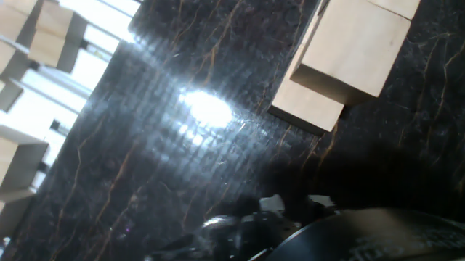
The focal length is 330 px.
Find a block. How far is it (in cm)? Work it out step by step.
Position in the image: (343, 69)
Edge pixels: (314, 33), (390, 68)
Apparent span = √((390 - 314)² + (68 - 33)²) = 84 px
Real span ≈ 5.8 cm
Distance from the camera = focal length · real span / apparent span = 330 · 5.8 / 84 = 22.8 cm
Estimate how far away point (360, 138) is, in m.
0.34
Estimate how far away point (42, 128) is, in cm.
34.4
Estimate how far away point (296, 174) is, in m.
0.34
